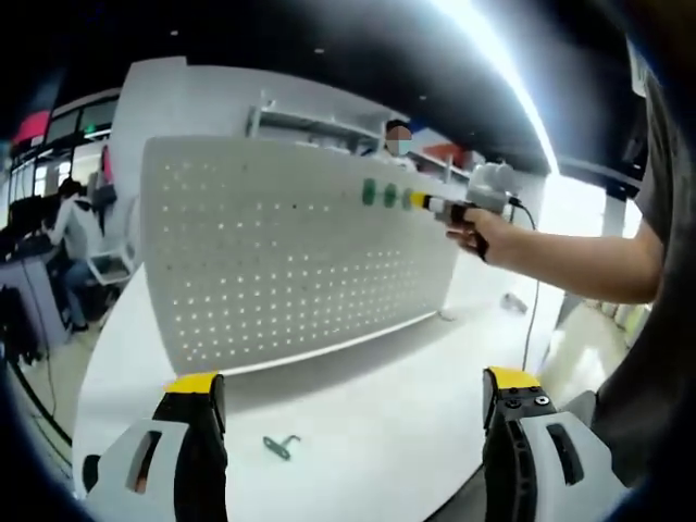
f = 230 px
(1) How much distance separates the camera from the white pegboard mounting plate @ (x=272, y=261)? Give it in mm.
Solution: About 322 mm
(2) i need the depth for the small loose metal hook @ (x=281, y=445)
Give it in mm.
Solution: About 232 mm
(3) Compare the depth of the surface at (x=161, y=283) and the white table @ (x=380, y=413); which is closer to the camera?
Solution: The surface at (x=161, y=283)
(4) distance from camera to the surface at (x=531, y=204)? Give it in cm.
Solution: About 371.5 cm
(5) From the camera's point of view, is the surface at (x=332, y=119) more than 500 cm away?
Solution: No
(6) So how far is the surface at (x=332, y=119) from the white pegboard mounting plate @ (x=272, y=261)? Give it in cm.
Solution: About 239.8 cm
